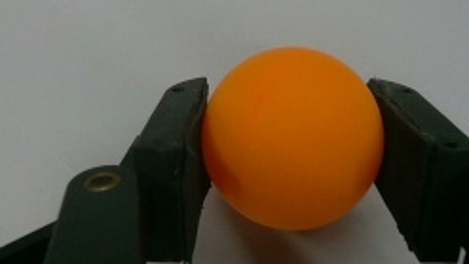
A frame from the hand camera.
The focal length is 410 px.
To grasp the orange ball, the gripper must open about 35 mm.
